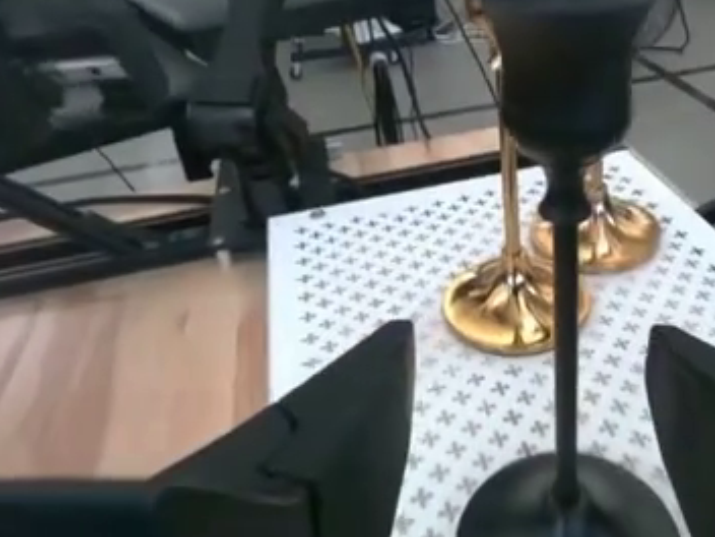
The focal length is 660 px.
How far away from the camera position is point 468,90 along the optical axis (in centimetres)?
308.6

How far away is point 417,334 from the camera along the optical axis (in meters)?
0.294

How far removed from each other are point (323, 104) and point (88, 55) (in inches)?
118.61

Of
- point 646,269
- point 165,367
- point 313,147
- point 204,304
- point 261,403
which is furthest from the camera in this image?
point 313,147

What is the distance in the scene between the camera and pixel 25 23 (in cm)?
34.8

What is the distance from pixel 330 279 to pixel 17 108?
0.180m

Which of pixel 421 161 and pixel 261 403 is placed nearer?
pixel 261 403

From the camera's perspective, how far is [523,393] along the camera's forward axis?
0.827 feet

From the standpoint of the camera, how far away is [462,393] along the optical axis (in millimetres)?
259

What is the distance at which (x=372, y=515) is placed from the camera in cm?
7.9

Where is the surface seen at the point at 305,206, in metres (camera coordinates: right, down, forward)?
(-0.048, -0.062, 0.672)

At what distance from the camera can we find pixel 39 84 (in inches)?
14.42

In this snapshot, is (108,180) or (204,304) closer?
(204,304)

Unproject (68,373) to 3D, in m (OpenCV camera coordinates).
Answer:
(-0.226, 0.083, 0.577)

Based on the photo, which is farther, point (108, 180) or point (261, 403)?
point (108, 180)

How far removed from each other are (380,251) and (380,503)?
276mm

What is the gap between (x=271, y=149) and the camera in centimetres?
62.7

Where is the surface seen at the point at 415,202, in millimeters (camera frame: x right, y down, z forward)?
(35, -39, 393)

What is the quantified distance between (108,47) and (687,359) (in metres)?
0.331

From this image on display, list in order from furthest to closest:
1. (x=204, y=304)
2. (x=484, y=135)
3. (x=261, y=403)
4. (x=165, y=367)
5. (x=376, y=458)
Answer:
1. (x=484, y=135)
2. (x=204, y=304)
3. (x=165, y=367)
4. (x=261, y=403)
5. (x=376, y=458)

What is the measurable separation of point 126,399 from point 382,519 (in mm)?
489

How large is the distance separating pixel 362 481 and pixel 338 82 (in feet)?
11.884

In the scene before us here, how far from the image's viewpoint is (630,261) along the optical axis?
301mm
